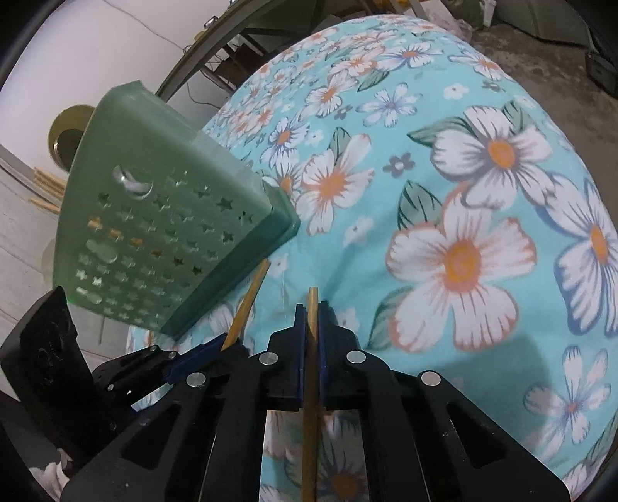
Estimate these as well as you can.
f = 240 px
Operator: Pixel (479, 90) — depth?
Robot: 99 millimeters.
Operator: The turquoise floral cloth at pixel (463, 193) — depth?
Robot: 92 millimeters.
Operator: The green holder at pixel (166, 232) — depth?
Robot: 124 millimeters.
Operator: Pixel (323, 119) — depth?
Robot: 182 millimeters.
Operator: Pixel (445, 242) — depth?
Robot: 91 millimeters.
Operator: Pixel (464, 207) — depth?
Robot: 90 millimeters.
